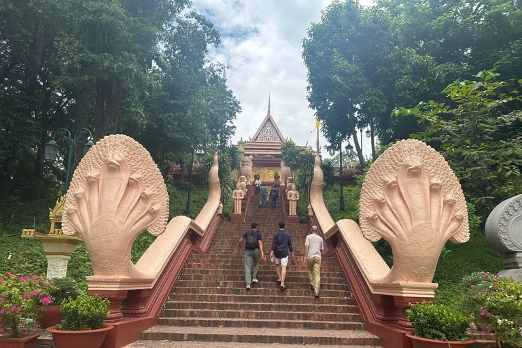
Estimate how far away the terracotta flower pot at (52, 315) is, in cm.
405.1
